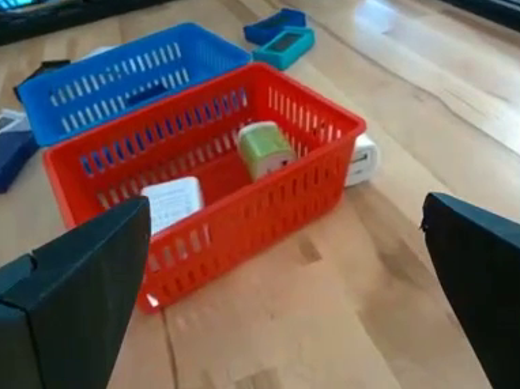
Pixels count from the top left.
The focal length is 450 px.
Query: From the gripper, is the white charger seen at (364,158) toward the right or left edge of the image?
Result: right
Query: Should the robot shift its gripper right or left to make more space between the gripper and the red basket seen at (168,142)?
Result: right
